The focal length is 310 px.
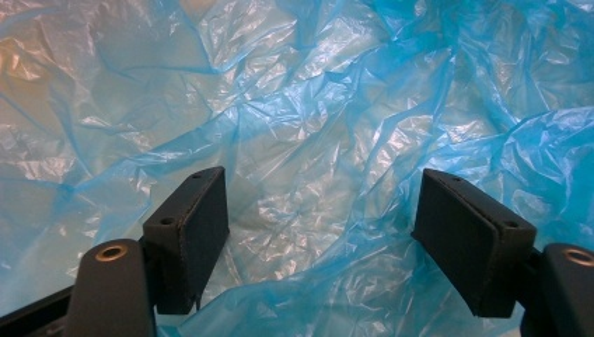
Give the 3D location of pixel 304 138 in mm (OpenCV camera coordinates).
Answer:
(3, -12, 123)

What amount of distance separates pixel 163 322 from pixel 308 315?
0.141 feet

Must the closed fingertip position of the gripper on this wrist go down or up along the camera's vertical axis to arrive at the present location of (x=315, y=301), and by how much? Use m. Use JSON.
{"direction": "down", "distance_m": 0.036}

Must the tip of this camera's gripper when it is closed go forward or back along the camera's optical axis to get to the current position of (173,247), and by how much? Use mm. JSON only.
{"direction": "back", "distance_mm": 49}

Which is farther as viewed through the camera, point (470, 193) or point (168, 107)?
point (168, 107)

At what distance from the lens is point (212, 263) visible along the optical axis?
0.080m

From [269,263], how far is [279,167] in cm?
3.5

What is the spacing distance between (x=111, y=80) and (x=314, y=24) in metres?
0.105

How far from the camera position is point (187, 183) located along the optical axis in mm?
82

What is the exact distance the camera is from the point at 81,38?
6.20 inches

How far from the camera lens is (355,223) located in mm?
109

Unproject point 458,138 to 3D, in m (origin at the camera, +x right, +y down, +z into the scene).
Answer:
(0.067, -0.012, 0.125)

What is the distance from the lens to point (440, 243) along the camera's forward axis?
0.079m

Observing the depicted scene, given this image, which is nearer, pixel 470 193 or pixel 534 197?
pixel 470 193

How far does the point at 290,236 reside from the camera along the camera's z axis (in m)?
0.109

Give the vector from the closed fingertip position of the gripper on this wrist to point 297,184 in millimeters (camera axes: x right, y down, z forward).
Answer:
(-8, 0, 3)

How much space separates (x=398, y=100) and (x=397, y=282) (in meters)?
0.077

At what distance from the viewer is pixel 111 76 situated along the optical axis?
144mm

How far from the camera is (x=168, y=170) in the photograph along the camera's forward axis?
119 mm

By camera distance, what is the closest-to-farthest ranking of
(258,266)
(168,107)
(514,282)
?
(514,282) < (258,266) < (168,107)

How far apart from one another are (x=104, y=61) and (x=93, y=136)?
0.047m

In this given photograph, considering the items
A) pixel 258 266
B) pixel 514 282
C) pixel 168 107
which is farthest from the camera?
pixel 168 107

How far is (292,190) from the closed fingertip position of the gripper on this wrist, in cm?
1.1

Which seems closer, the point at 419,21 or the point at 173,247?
the point at 173,247

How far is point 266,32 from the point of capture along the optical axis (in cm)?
15.9

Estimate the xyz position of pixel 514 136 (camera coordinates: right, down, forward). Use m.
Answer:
(0.088, -0.013, 0.122)

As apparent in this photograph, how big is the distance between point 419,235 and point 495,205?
0.088 ft
